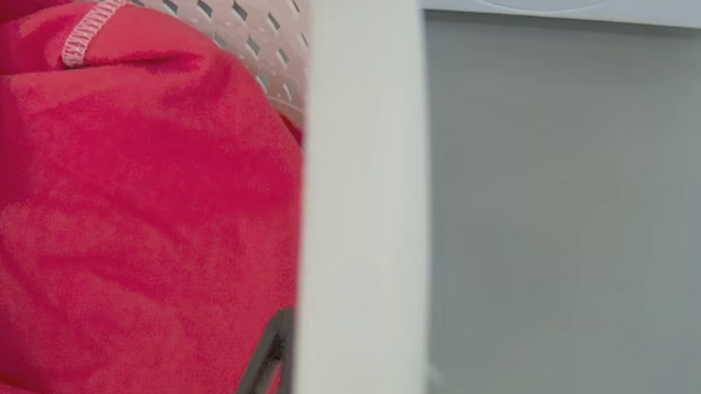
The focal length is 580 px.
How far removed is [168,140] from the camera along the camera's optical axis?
15.8 cm

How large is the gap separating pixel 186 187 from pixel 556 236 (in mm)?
126

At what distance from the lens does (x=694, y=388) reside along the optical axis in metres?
0.180

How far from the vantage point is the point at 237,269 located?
0.155 metres

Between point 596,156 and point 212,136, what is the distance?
133 mm

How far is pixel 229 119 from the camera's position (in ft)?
0.521

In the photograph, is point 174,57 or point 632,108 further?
point 632,108

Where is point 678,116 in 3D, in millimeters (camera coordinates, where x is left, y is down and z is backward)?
(-111, -27, -206)

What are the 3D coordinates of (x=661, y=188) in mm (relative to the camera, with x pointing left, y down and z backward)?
(-104, -2, -201)

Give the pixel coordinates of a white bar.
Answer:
(355, 157)

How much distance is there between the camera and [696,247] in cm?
19.3

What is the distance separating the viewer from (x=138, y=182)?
0.158 m

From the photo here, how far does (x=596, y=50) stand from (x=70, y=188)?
184 millimetres

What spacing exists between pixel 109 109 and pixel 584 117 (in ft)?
0.521

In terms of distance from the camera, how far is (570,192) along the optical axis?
0.680ft

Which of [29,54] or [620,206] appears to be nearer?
[29,54]

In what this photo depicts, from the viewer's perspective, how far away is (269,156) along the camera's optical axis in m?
0.159
